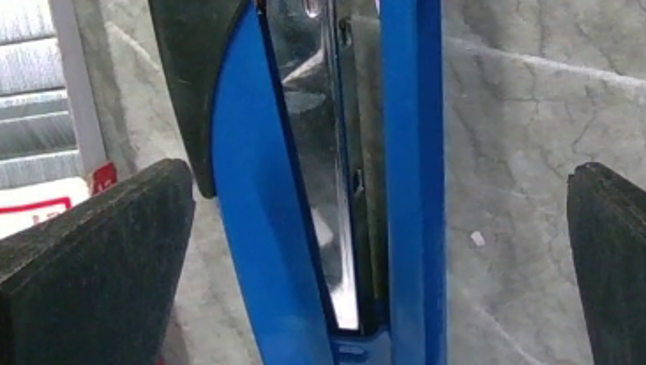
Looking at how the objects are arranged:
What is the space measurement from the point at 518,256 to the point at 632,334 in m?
0.093

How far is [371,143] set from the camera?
0.192 m

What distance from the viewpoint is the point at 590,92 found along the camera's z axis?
0.181m

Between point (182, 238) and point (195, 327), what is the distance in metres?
0.079

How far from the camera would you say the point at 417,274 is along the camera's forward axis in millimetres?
172

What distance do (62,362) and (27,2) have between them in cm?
12.1

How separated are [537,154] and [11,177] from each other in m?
0.134

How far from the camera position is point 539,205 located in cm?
19.3

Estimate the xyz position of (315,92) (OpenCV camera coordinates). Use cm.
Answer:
(-0.1, -2.0, 17.0)

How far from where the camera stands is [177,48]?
6.69 inches

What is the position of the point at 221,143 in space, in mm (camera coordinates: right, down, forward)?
(-22, -9, 176)

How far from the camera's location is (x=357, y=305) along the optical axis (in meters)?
0.183

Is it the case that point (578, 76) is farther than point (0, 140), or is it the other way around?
point (0, 140)

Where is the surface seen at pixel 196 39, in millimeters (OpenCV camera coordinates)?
(-27, -31, 168)

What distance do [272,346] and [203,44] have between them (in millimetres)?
74

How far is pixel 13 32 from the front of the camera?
0.649 ft

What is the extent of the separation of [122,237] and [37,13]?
3.86 inches

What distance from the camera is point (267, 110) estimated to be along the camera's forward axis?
0.560 ft

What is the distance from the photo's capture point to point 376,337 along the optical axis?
0.184 m
